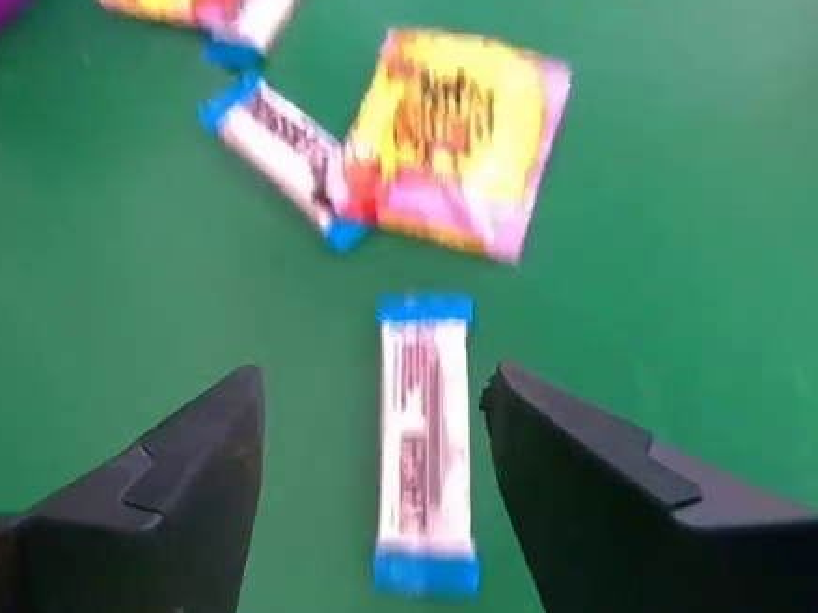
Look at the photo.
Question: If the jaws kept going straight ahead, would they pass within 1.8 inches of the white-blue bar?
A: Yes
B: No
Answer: B

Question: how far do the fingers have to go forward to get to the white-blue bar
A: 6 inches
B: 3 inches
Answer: B

